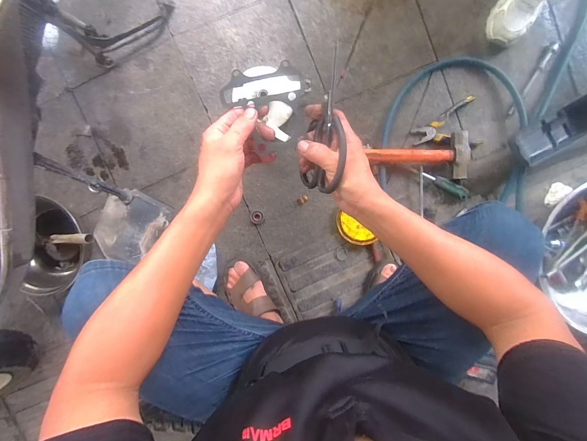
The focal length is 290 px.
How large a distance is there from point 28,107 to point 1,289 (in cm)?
30.4

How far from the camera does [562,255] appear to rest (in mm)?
748

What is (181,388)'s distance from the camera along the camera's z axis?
15.45 inches

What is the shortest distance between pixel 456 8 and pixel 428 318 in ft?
2.484

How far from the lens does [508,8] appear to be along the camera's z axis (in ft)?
2.151

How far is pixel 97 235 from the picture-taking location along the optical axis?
2.445 feet

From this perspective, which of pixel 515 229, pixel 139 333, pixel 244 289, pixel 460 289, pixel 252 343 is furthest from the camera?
pixel 244 289

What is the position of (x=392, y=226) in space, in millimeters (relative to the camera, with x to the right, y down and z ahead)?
(125, 8, 360)

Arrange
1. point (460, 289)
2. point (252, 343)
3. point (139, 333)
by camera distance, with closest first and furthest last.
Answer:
point (139, 333) → point (460, 289) → point (252, 343)

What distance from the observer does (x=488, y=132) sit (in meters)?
0.743

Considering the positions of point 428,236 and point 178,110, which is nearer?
point 428,236

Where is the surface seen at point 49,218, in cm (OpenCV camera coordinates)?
(-63.6, -0.5, 74.7)

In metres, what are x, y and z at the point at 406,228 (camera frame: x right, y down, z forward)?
(0.139, 0.010, 0.354)

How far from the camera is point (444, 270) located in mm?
350

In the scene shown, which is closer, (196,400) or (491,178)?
(196,400)

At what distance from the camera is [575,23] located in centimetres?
70.3

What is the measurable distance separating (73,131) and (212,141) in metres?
0.616

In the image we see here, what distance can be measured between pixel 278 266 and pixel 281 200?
17.0 centimetres

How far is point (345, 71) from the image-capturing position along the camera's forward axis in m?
0.719

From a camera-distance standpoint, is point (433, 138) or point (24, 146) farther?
point (433, 138)

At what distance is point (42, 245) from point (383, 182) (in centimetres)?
88.8

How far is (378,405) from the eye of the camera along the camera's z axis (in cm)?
25.1

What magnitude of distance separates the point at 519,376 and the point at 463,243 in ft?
0.471
